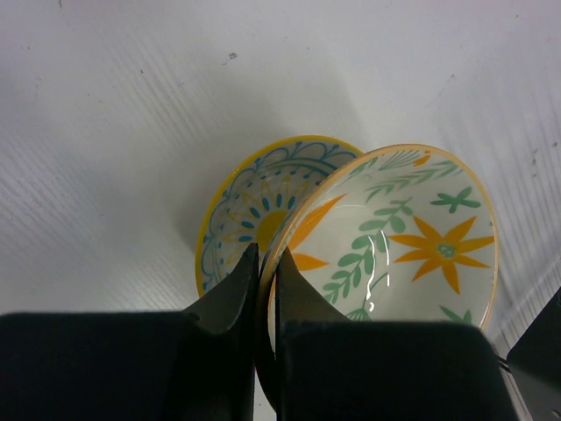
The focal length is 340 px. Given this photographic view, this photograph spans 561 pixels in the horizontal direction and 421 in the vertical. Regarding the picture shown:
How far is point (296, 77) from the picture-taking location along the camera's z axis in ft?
0.725

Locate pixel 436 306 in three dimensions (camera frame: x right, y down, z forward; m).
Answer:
(0.074, 0.046, 0.166)

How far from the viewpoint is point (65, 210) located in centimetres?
17.6

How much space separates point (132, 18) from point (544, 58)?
36.2 cm

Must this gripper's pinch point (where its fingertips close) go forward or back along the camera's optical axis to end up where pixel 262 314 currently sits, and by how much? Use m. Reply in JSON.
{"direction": "back", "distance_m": 0.043}

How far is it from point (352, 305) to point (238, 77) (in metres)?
0.147

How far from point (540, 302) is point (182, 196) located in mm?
409

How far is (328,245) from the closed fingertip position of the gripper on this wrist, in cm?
3.4

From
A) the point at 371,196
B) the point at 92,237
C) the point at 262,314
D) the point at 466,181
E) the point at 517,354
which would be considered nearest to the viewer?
the point at 262,314

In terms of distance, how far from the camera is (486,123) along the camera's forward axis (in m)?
0.303

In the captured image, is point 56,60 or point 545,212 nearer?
point 56,60

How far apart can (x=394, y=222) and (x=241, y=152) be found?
102mm

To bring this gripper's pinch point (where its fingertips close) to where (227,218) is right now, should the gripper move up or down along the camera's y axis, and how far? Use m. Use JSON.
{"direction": "up", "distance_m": 0.021}

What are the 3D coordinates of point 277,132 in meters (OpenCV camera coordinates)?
(-0.006, -0.052, 0.220)

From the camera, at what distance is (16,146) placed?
0.164m

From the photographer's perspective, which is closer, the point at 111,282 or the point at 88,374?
the point at 88,374

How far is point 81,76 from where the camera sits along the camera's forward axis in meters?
0.171

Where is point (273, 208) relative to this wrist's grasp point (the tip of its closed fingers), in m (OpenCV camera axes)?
(0.001, -0.028, 0.064)

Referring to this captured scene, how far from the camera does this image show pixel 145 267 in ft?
0.648

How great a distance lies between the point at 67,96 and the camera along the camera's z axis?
17.0cm

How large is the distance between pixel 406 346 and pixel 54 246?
196mm

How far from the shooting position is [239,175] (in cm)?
15.4

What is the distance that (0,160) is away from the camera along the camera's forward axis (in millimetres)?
162

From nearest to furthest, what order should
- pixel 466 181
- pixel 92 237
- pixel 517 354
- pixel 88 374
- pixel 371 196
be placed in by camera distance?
1. pixel 88 374
2. pixel 466 181
3. pixel 371 196
4. pixel 92 237
5. pixel 517 354

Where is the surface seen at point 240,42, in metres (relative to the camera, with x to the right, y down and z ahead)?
(-0.027, -0.102, 0.202)

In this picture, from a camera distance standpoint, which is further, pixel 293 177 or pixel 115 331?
pixel 293 177

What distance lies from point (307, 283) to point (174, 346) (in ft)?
0.204
